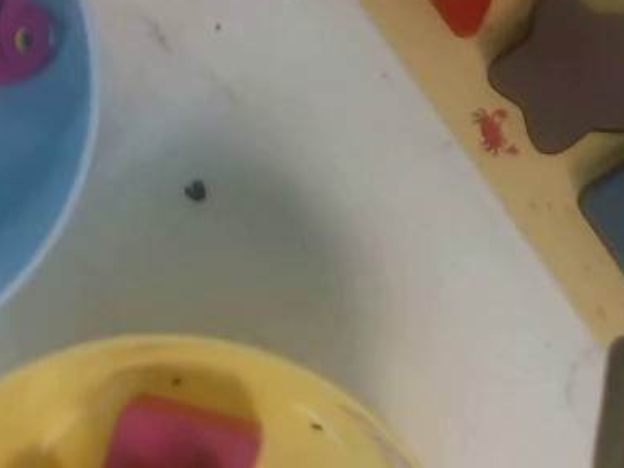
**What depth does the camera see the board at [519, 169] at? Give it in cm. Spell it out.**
twenty-three centimetres

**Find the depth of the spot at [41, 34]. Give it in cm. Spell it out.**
twenty-three centimetres

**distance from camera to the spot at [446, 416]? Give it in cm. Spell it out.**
twenty-four centimetres

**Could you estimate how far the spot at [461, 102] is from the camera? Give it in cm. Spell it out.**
twenty-three centimetres

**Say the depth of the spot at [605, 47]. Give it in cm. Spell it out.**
twenty-three centimetres

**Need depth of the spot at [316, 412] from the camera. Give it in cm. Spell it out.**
twenty-three centimetres

